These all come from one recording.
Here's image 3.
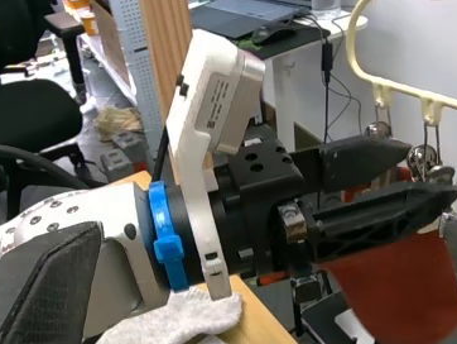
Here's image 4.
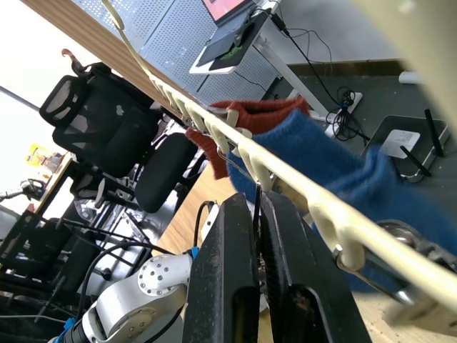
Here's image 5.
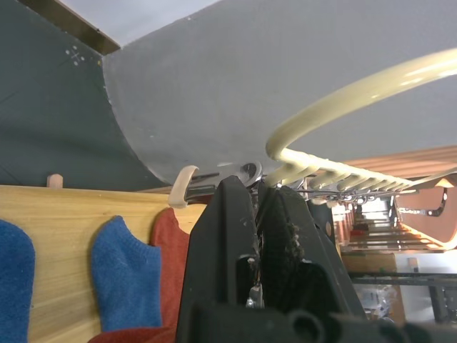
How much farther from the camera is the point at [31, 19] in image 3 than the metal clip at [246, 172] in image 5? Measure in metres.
1.520 m.
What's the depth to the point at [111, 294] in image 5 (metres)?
0.297 m.
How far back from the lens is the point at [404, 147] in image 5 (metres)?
0.471 m.
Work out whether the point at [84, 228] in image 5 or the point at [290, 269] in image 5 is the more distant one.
The point at [84, 228] in image 5.
